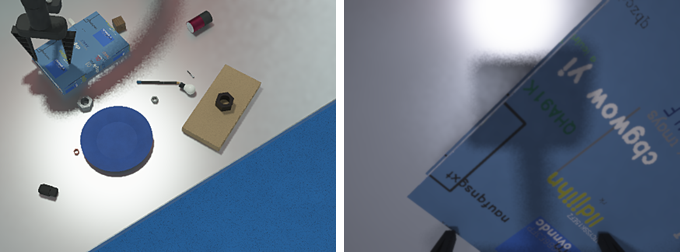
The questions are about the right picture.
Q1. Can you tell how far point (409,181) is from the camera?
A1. 5 inches.

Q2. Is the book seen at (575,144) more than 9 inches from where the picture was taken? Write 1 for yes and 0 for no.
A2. 0

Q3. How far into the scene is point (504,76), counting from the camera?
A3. 4 inches.

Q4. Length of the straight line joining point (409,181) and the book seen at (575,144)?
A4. 4 inches.

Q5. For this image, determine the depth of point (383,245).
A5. 6 inches.

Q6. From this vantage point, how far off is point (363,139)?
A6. 5 inches.

